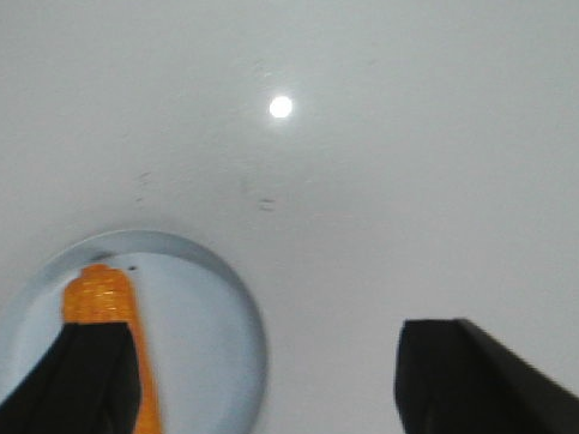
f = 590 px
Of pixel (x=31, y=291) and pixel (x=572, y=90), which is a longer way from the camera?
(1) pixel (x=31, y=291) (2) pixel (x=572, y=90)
(2) pixel (x=572, y=90)
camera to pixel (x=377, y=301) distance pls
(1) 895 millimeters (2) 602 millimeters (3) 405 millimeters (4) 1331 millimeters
(3) 405 millimeters
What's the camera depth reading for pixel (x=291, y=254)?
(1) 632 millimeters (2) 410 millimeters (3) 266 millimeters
(2) 410 millimeters
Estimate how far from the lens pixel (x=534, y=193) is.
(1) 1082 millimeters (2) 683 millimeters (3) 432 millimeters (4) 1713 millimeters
(3) 432 millimeters
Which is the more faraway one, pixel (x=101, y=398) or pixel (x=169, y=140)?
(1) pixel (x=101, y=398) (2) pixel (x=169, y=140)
(2) pixel (x=169, y=140)
